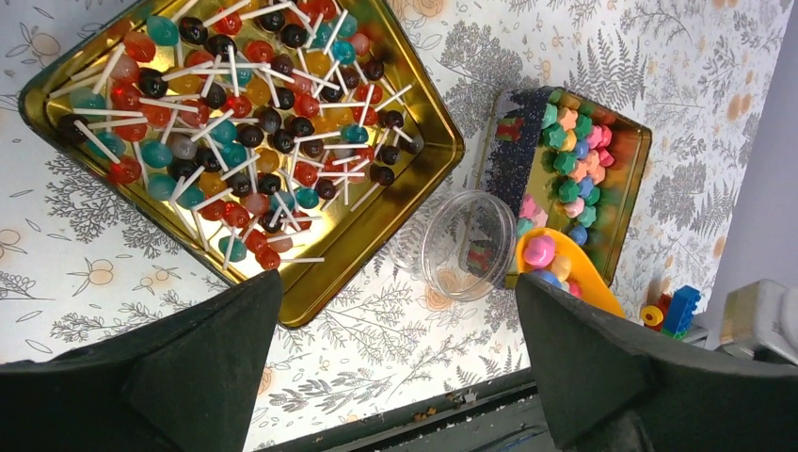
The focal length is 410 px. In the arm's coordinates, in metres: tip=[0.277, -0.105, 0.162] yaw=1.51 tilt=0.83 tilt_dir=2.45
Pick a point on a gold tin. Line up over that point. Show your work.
Gold tin: at (350, 234)
Where the gripper would land: (286, 219)
Gap right in the picture ≈ 0.048 m
Gap up in the picture ≈ -0.018 m
Picture right, in the arm's axes = (cos(yaw), sin(yaw)) = (cos(1.51), sin(1.51)) = (0.061, 0.998)
Picture up, in the arm's axes = (-sin(yaw), cos(yaw)) = (-0.998, 0.061)
Move = gap right × picture right + gap up × picture up = 0.048 × (0.061, 0.998) + (-0.018) × (-0.998, 0.061) = (0.021, 0.047) m
Goal = tip + move = (0.277, -0.105) + (0.021, 0.047) = (0.298, -0.058) m
Length of the move = √(0.021² + 0.047²) = 0.051 m
Already lined up (within 0.02 m)? 0.051 ≥ 0.02, so no
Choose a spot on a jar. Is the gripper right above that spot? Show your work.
Jar: at (453, 244)
Where the gripper would land: (286, 219)
Gap right in the picture ≈ 0.155 m
Gap up in the picture ≈ -0.044 m
Picture right, in the arm's axes = (cos(yaw), sin(yaw)) = (cos(1.51), sin(1.51)) = (0.061, 0.998)
Picture up, in the arm's axes = (-sin(yaw), cos(yaw)) = (-0.998, 0.061)
Move = gap right × picture right + gap up × picture up = 0.155 × (0.061, 0.998) + (-0.044) × (-0.998, 0.061) = (0.053, 0.152) m
Goal = tip + move = (0.277, -0.105) + (0.053, 0.152) = (0.330, 0.047) m
Length of the move = √(0.053² + 0.152²) = 0.161 m
Lined up (within 0.02 m)? 0.161 ≥ 0.02, so no
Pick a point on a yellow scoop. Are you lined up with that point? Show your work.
Yellow scoop: at (585, 270)
Where the gripper would land: (286, 219)
Gap right in the picture ≈ 0.185 m
Gap up in the picture ≈ -0.042 m
Picture right, in the arm's axes = (cos(yaw), sin(yaw)) = (cos(1.51), sin(1.51)) = (0.061, 0.998)
Picture up, in the arm's axes = (-sin(yaw), cos(yaw)) = (-0.998, 0.061)
Move = gap right × picture right + gap up × picture up = 0.185 × (0.061, 0.998) + (-0.042) × (-0.998, 0.061) = (0.053, 0.182) m
Goal = tip + move = (0.277, -0.105) + (0.053, 0.182) = (0.330, 0.077) m
Length of the move = √(0.053² + 0.182²) = 0.190 m
Lined up (within 0.02 m)? 0.190 ≥ 0.02, so no
